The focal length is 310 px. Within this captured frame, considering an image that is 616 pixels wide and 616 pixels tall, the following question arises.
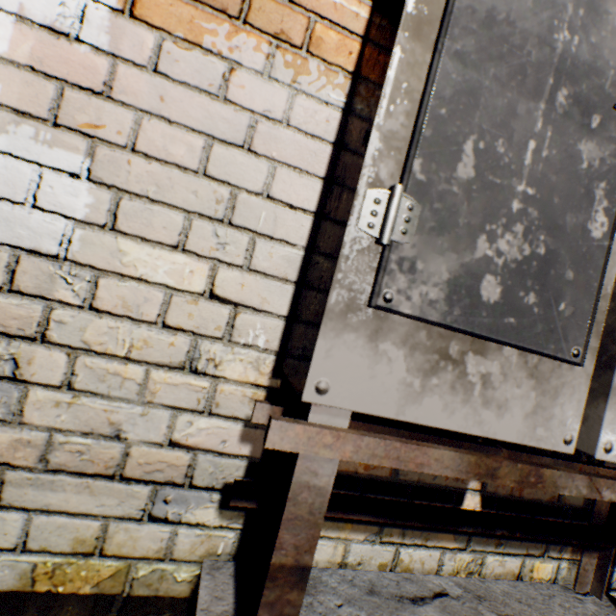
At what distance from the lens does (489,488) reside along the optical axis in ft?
3.15

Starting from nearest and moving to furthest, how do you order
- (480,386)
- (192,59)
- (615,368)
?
1. (480,386)
2. (615,368)
3. (192,59)

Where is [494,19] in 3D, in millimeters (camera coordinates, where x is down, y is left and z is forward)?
(-500, -323, 534)

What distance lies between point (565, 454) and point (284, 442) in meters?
1.08

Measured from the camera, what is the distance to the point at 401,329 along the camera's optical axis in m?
0.53

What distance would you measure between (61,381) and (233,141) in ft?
2.23

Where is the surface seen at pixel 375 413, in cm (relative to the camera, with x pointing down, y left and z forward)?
(18, -12, 52)

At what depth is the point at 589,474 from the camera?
0.65 meters

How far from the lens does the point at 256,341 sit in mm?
780

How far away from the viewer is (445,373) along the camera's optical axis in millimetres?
552

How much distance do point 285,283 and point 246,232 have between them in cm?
16

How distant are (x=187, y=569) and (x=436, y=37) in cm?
125

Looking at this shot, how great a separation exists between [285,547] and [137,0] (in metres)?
1.14

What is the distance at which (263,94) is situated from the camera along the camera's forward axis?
0.75 metres

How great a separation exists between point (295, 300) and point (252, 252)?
0.16 m

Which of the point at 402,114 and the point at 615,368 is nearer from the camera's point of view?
the point at 402,114

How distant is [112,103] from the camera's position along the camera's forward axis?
2.23ft

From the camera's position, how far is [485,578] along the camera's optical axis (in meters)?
0.94

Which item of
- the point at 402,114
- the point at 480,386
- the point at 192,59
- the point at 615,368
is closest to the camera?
the point at 402,114

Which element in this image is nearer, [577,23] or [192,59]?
[577,23]

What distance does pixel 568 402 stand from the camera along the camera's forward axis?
619 mm

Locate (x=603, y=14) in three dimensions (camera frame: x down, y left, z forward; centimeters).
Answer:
(-56, -56, 59)
